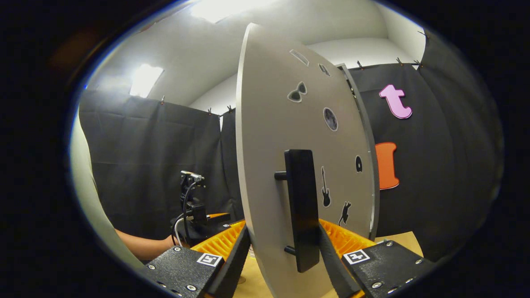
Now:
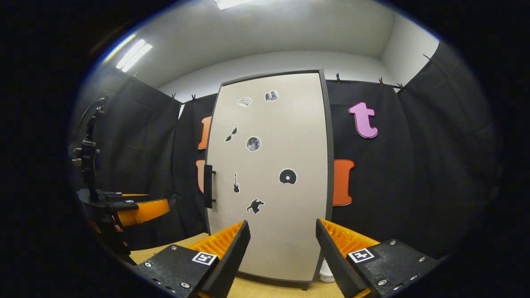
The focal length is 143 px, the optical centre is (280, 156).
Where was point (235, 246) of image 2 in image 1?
on the gripper
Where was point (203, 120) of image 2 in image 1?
hidden
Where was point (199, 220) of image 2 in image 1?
hidden
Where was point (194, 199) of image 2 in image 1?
hidden
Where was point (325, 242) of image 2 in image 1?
on the gripper
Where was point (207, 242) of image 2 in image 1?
on the gripper
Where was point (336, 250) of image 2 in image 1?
on the gripper
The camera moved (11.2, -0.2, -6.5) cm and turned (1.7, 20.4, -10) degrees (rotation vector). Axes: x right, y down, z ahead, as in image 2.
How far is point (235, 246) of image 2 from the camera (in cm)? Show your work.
In image 1: it moves with the camera, so can't triangulate
Estimated depth ~ 8.8 cm
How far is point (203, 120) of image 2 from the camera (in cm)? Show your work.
In image 1: hidden, so can't triangulate
Estimated depth ~ 79.9 cm
